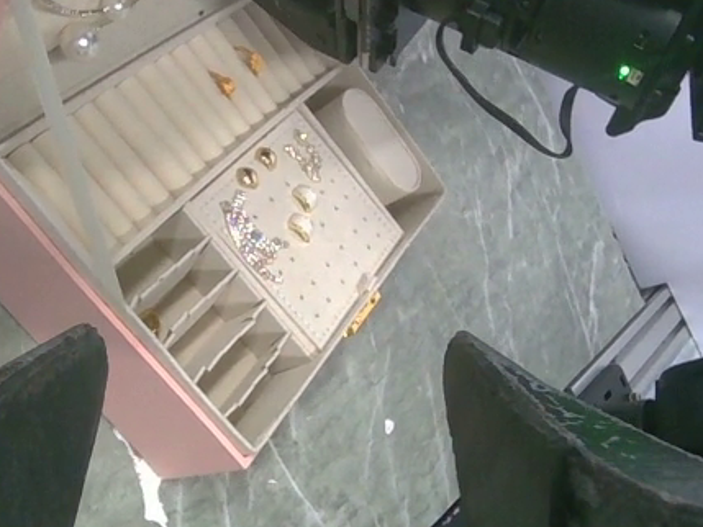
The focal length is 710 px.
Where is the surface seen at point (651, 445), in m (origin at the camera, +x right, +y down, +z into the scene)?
(0.037, 0.023, 0.090)

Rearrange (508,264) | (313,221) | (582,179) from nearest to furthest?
(313,221) < (508,264) < (582,179)

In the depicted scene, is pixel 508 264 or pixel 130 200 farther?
pixel 508 264

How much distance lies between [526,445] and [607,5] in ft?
0.702

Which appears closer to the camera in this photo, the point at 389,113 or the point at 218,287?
the point at 218,287

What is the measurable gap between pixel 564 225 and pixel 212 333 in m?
0.476

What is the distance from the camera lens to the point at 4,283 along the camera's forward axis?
0.312 metres

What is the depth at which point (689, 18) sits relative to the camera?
0.257 metres

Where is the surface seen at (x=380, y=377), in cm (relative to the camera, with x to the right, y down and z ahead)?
(1.9, 7.7, 48.6)

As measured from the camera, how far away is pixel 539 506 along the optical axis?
9.0 cm

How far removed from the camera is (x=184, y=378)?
0.290 metres

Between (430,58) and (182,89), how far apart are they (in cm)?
34.5

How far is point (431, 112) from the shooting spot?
0.619 meters

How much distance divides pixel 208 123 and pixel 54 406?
0.264 metres

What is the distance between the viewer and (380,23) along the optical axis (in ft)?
0.994

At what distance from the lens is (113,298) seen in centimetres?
27.3

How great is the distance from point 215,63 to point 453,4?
0.142m

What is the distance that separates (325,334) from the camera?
355 millimetres

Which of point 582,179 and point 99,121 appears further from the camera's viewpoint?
point 582,179

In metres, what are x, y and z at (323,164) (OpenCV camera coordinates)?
(-0.016, -0.055, 0.394)

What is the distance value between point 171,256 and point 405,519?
25.0 cm

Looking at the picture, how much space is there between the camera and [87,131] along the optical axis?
309mm

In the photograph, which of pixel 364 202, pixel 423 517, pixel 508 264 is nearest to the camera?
pixel 364 202
